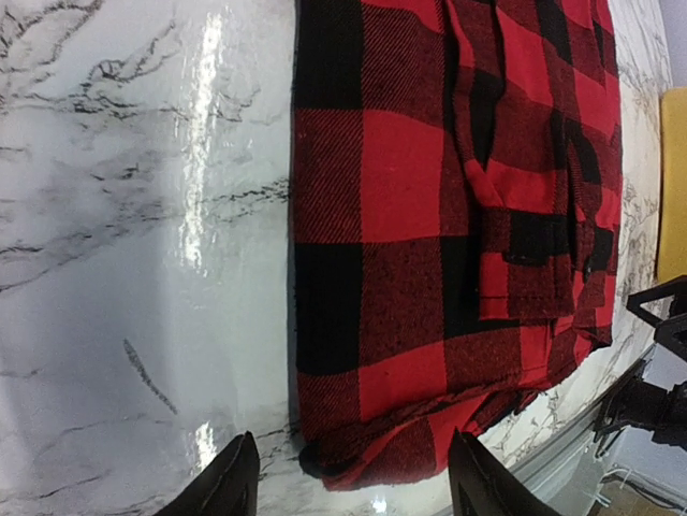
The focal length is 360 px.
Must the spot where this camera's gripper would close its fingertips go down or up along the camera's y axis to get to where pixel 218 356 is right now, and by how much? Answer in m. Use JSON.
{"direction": "up", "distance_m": 0.026}

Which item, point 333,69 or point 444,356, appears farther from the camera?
point 444,356

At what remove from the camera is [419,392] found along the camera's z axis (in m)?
0.124

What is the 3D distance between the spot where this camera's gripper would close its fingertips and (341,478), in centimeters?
2.4

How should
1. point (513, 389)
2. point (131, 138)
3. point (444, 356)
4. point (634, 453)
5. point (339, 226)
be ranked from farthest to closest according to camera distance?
1. point (634, 453)
2. point (513, 389)
3. point (444, 356)
4. point (339, 226)
5. point (131, 138)

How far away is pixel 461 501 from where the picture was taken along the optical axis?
0.079 metres

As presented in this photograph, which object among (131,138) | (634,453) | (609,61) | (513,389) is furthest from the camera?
(634,453)

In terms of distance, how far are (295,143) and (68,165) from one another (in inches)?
2.52

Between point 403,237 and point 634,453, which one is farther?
point 634,453

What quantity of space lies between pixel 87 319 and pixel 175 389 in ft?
0.109

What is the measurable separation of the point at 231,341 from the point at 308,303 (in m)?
0.026

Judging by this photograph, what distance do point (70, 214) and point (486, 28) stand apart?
161 millimetres

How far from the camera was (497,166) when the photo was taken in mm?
129

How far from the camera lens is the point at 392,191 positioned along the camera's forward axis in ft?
0.363

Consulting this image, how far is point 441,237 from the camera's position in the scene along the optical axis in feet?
0.409

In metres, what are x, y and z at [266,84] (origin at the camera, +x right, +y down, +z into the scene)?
(-0.024, -0.052, 0.094)

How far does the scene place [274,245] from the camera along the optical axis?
0.105m

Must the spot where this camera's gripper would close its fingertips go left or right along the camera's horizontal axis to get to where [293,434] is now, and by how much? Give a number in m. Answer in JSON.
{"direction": "left", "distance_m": 0.021}

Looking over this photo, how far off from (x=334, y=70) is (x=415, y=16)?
41 mm

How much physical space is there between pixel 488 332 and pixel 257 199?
0.333 feet

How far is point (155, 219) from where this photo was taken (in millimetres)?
86

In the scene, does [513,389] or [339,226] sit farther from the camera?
[513,389]

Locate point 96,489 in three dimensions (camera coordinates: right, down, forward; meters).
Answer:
(-0.084, 0.074, 0.083)

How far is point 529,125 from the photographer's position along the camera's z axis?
133mm

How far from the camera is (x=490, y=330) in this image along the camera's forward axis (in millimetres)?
138

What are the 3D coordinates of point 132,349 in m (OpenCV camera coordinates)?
(-0.061, 0.024, 0.087)

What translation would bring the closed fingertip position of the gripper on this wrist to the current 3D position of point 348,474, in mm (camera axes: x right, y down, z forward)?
(-2, 17, 15)
